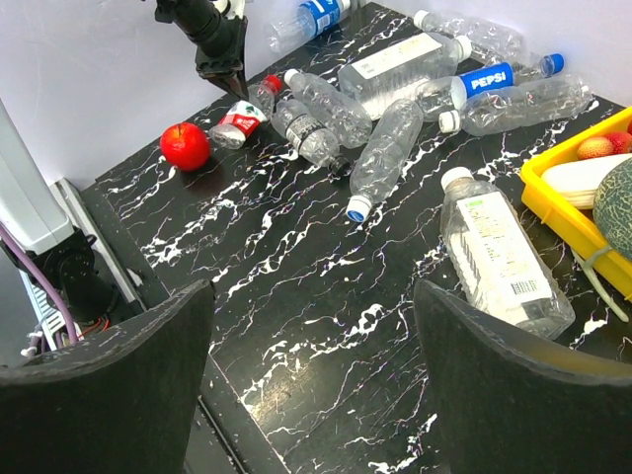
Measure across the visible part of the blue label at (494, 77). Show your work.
Real size ≈ 7.3 cm
Edges: (465, 86), (511, 73)
Size in the image = √((511 − 465)² + (86 − 73)²) = 48 px
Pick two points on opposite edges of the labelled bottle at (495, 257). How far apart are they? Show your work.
Real size ≈ 9.1 cm
Edges: (460, 279), (527, 238)
Size in the image = √((527 − 460)² + (279 − 238)²) = 79 px
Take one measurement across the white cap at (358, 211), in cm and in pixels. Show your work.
Real size ≈ 3.5 cm
Edges: (355, 221), (363, 197)
Size in the image = √((363 − 355)² + (221 − 197)²) = 25 px
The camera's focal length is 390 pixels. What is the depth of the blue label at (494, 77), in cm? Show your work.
Depth = focal length × real size ÷ size in the image = 390 × 7.3 ÷ 48 = 59.3 cm
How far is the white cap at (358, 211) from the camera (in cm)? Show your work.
Depth = focal length × real size ÷ size in the image = 390 × 3.5 ÷ 25 = 54.6 cm
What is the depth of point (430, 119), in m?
0.624
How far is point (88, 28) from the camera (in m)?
0.600
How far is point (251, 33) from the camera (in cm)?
77.6
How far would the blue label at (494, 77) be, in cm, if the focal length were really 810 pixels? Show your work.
Depth = focal length × real size ÷ size in the image = 810 × 7.3 ÷ 48 = 123.2 cm
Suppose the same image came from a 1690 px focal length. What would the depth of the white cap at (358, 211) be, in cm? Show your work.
Depth = focal length × real size ÷ size in the image = 1690 × 3.5 ÷ 25 = 236.6 cm
